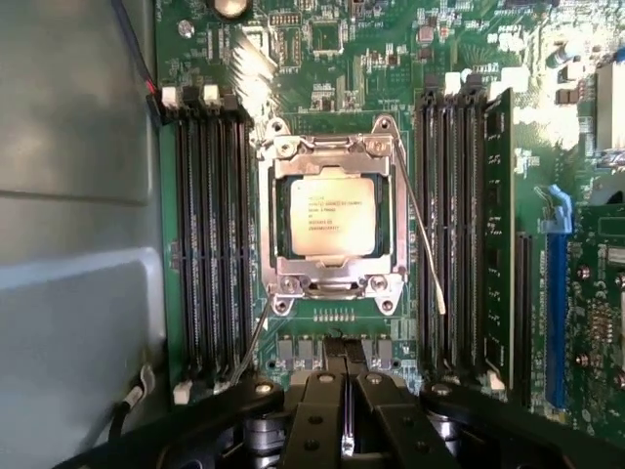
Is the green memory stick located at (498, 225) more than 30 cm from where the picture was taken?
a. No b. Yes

a.

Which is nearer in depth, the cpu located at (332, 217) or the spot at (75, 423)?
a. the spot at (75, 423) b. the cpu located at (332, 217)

a.

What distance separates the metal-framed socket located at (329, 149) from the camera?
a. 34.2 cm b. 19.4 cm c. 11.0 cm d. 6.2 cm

b.

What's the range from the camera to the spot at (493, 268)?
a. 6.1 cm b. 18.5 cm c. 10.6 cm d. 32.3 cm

b.

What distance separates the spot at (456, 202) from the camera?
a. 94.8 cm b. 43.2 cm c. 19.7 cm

c.

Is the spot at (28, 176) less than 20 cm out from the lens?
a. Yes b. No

a.

